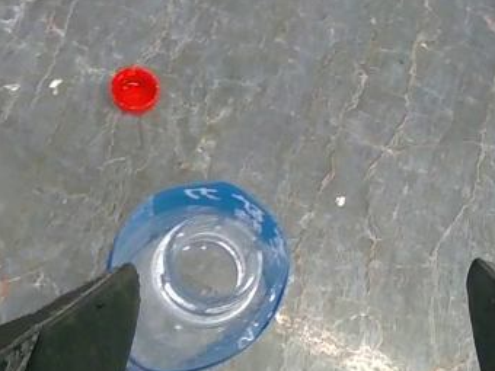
Does the red cap @ [136, 88] stretch wider than 2 cm? Reply YES or NO.
YES
What distance is the red cap @ [136, 88] from the camera at? [cm]
37.8 cm
